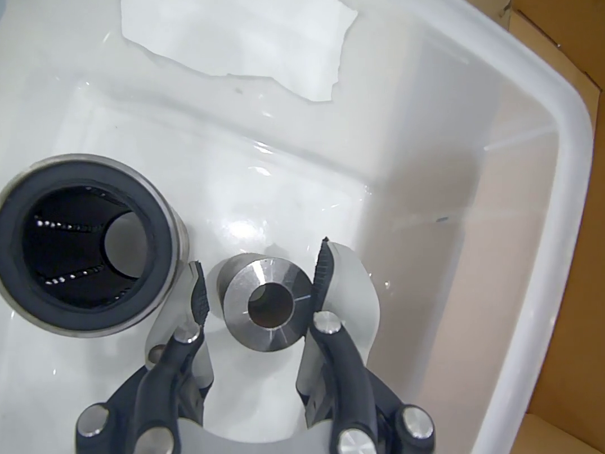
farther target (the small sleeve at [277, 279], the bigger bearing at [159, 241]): the small sleeve
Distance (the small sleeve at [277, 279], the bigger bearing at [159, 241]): 0.046 meters
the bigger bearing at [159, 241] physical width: 0.051 meters
